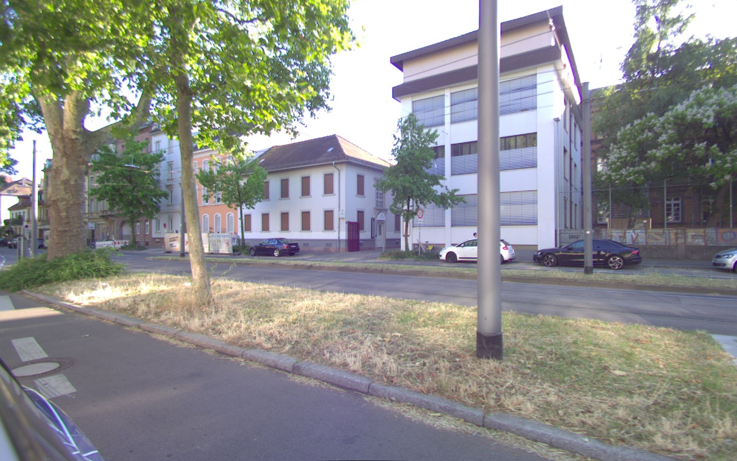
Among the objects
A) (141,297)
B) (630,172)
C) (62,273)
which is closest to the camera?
(141,297)

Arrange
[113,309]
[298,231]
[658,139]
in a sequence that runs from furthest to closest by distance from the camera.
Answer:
[298,231], [658,139], [113,309]

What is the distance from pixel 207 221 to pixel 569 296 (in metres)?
42.7

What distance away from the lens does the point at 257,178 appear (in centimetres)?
3470

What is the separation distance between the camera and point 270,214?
39.0 metres

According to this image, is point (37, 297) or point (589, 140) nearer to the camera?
point (37, 297)

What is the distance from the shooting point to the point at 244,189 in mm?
34551

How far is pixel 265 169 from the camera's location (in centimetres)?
3925

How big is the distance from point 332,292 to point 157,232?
4954 cm

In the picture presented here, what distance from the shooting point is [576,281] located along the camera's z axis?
11393 millimetres

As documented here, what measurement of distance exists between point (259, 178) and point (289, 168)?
4704 millimetres

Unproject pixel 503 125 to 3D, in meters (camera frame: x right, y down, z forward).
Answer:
(1.48, -1.07, 4.04)

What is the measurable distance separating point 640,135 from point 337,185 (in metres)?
21.9

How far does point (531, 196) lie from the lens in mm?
25202

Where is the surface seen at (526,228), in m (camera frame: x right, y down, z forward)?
(10.82, -0.08, 25.31)

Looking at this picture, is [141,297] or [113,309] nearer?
[113,309]

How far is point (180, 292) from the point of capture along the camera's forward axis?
27.3 feet

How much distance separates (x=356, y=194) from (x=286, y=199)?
24.0 ft

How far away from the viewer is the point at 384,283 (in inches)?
502

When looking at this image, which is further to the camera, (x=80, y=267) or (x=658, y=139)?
(x=658, y=139)

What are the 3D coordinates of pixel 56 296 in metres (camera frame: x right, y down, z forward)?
(-7.37, 1.55, 9.20)

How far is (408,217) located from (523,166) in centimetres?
835

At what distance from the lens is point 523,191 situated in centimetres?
2547
